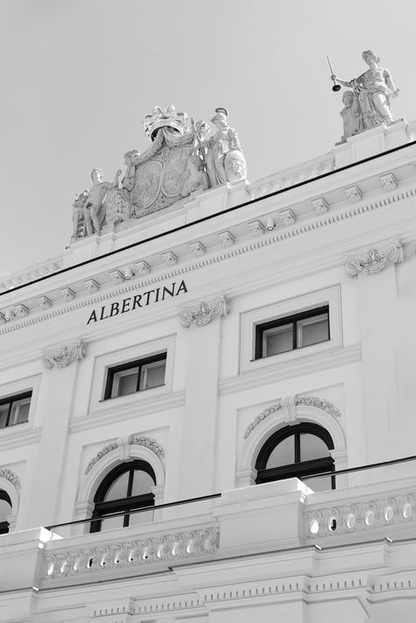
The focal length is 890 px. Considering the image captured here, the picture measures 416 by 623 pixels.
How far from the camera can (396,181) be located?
1756cm

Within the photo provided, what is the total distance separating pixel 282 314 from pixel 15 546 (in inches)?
275

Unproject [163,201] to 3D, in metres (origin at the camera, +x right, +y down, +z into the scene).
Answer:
(-1.09, -2.72, 21.97)

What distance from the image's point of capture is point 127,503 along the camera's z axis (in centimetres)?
1739

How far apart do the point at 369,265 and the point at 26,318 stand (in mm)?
8806

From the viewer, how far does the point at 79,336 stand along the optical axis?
20.5m

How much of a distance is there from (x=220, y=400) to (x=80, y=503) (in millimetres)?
3464

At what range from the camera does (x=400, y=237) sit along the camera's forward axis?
56.5ft

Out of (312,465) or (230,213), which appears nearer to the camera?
(312,465)

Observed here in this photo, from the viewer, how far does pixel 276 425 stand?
1645 cm

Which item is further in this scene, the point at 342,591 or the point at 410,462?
the point at 410,462

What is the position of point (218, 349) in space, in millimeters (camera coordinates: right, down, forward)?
(223, 768, 18172)

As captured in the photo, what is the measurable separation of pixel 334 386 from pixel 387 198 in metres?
4.09

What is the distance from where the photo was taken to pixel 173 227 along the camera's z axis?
21047 millimetres

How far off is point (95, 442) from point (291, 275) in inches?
209

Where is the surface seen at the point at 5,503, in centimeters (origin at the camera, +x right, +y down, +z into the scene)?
(-436, 414, 1927)

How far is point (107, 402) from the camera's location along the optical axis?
1895cm

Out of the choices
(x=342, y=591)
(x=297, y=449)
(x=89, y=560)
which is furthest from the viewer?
(x=297, y=449)

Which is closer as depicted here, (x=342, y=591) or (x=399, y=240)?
(x=342, y=591)

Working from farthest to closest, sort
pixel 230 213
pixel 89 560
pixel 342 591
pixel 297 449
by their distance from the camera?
pixel 230 213
pixel 297 449
pixel 89 560
pixel 342 591

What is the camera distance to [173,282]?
782 inches

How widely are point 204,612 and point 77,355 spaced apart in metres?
9.06

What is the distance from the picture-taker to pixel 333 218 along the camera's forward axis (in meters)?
18.2
